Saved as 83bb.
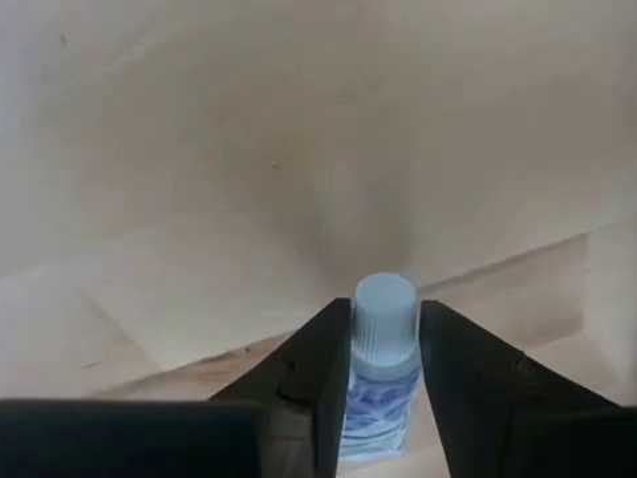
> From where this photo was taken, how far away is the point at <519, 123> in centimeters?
9.7 cm
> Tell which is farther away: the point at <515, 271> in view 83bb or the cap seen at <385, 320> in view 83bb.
the point at <515, 271> in view 83bb
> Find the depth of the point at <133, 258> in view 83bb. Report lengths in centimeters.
11.1 cm
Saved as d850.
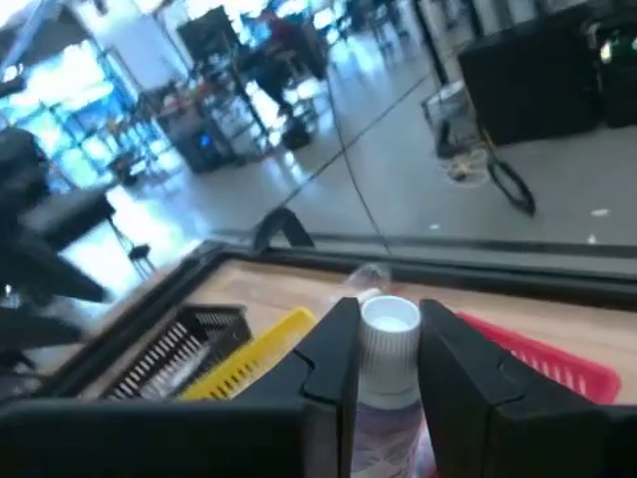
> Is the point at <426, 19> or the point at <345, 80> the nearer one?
the point at <426, 19>
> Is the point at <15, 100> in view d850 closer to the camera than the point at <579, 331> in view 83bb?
no
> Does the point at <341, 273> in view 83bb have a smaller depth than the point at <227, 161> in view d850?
yes
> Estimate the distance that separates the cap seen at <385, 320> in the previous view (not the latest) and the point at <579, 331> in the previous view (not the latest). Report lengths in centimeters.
9.1 cm
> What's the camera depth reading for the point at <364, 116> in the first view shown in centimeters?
9.3 cm
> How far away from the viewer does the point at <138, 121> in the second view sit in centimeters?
447.3 cm
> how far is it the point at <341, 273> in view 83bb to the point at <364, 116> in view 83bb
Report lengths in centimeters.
4.5 cm
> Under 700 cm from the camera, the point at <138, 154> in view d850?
yes
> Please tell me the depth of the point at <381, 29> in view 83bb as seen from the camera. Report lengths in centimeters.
8.2 cm
